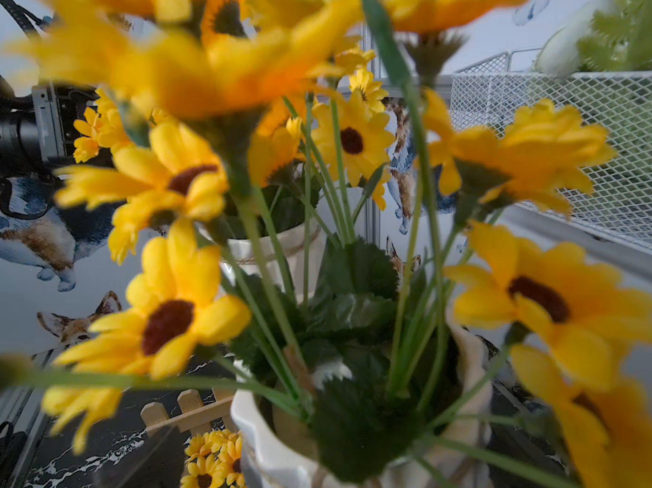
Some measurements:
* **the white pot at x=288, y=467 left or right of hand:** Left
